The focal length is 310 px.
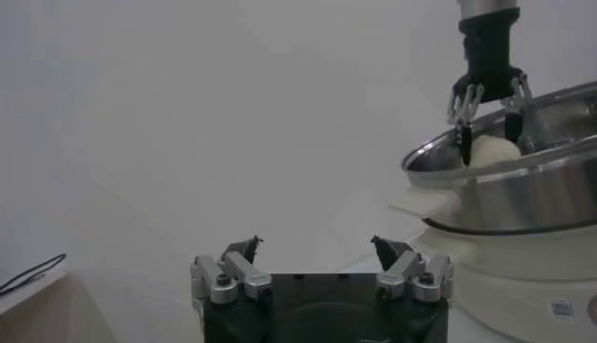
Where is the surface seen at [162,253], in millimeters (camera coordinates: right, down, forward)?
(-281, 164, 625)

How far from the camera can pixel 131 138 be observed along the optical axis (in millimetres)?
584

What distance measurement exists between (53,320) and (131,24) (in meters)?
0.597

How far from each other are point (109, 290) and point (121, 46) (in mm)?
478

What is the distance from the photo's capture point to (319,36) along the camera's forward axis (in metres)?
0.612

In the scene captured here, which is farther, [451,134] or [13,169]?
[13,169]

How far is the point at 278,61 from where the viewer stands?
607 mm

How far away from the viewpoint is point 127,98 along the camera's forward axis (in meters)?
0.572

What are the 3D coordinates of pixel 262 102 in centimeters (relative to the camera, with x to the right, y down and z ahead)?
(-7.5, -14.1, 61.3)

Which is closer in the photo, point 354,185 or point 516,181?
point 516,181

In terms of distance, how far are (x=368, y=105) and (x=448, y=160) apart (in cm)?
22.8

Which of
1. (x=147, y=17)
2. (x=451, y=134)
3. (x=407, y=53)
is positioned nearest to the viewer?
(x=451, y=134)

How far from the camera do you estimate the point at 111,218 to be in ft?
1.965

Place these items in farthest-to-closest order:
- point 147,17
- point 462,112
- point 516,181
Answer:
point 147,17, point 462,112, point 516,181

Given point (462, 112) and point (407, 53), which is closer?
point (462, 112)

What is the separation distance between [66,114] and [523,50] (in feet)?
3.059

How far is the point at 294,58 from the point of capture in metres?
0.611

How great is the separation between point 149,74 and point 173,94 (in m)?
0.056

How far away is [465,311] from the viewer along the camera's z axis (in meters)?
0.373

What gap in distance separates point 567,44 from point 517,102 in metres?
0.443

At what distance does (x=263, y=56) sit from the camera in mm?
602

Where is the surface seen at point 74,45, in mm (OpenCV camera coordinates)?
(-404, -228, 544)

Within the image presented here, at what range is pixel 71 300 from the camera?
0.609m
